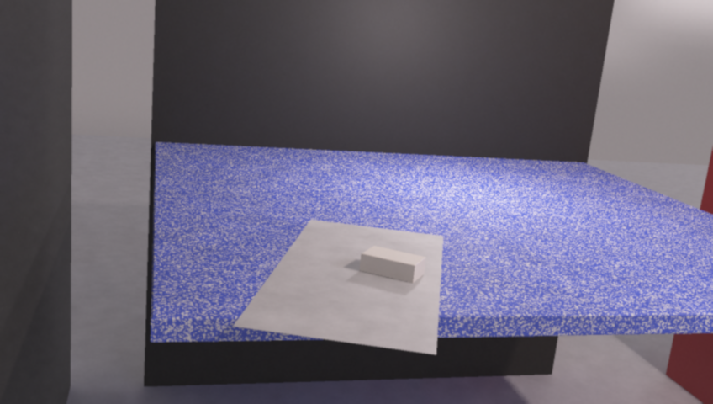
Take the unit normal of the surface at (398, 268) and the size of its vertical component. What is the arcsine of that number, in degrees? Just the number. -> 0
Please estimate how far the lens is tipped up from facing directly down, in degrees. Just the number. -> 76
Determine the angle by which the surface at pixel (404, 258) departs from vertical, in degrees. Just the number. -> 89
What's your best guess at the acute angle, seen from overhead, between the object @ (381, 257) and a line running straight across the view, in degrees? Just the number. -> 24
